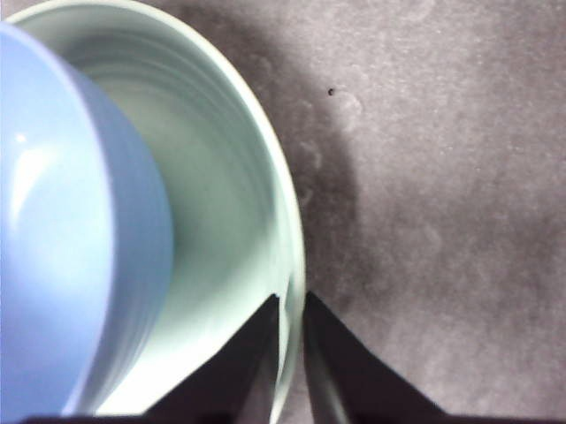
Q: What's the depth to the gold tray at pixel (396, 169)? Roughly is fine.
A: This photo doesn't show any gold tray.
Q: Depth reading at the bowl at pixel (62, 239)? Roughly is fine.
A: Close to 16 centimeters.
